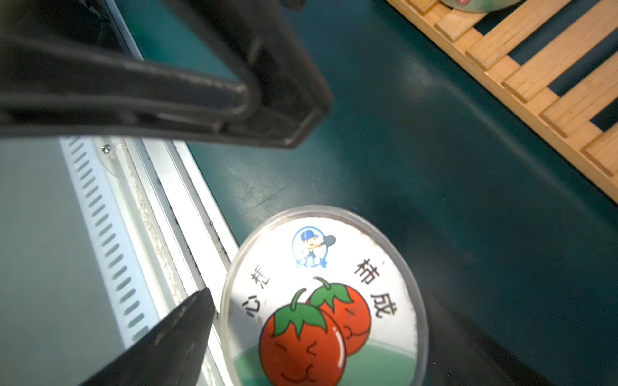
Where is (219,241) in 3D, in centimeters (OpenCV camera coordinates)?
(-8.1, 5.0, 19.3)

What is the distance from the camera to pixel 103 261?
21.1 cm

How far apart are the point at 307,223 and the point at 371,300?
37 mm

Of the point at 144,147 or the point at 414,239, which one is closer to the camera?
the point at 414,239

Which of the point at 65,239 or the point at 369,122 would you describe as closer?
the point at 369,122

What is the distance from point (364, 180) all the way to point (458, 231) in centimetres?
7.6

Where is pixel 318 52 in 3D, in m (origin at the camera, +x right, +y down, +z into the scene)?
(0.009, -0.114, 0.207)

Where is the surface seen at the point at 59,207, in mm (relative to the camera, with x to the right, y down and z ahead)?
(-271, 27, 234)

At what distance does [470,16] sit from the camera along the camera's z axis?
16.5cm

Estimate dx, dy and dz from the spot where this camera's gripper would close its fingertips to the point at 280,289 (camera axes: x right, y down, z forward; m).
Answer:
(-0.012, -0.010, -0.007)

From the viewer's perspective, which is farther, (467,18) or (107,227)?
(107,227)

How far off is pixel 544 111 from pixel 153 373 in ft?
0.787

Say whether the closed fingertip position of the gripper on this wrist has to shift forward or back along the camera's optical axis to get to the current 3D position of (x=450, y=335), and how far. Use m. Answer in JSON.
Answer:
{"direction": "back", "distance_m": 0.020}

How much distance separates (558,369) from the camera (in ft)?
0.448

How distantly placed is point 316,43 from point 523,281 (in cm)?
24.2

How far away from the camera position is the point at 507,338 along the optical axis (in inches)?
5.66

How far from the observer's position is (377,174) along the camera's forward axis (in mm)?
177

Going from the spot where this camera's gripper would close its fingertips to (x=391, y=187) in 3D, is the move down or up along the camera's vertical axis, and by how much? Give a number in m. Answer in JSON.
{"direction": "up", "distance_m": 0.046}

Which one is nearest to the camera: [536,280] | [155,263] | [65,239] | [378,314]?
[378,314]

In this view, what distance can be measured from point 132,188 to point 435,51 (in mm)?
311

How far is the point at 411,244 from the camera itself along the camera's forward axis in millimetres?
164

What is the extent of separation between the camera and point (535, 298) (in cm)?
14.4

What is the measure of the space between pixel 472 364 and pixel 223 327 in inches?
3.52

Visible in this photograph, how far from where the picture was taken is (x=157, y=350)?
2.64 inches

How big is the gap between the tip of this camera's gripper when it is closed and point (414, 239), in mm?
105

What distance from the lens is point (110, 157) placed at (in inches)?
9.15

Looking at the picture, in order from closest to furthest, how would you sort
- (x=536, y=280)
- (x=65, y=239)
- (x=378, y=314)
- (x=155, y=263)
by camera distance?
1. (x=378, y=314)
2. (x=536, y=280)
3. (x=155, y=263)
4. (x=65, y=239)
